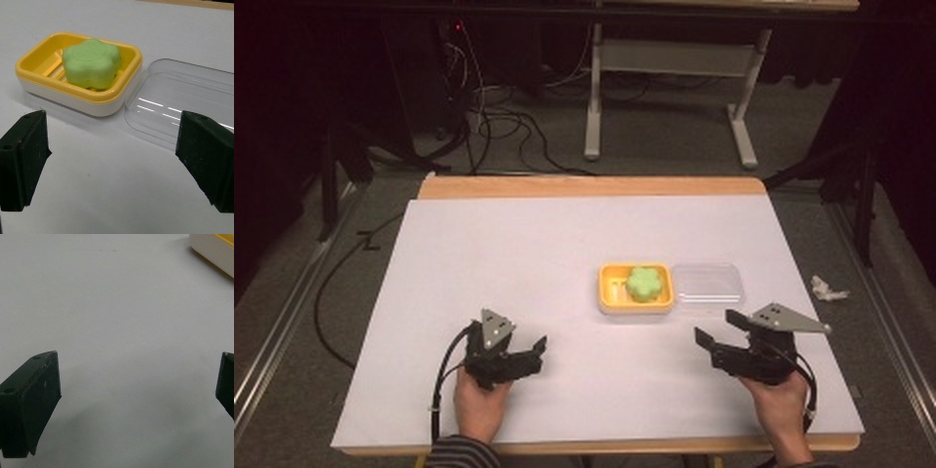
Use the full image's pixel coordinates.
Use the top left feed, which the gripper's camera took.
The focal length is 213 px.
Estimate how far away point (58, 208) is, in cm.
16.8
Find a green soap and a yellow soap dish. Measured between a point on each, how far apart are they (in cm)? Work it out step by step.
Green soap: pixel (91, 62), depth ≈ 21.2 cm
Yellow soap dish: pixel (83, 92), depth ≈ 19.9 cm
Gap across the image ≈ 3.2 cm
Depth gap = 21.2 - 19.9 = 1.3 cm
Straight-line distance = sqrt(gap across the image^2 + depth gap^2) = sqrt(3.2^2 + 1.3^2) = 3.5 cm
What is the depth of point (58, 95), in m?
0.221
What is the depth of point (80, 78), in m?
0.217
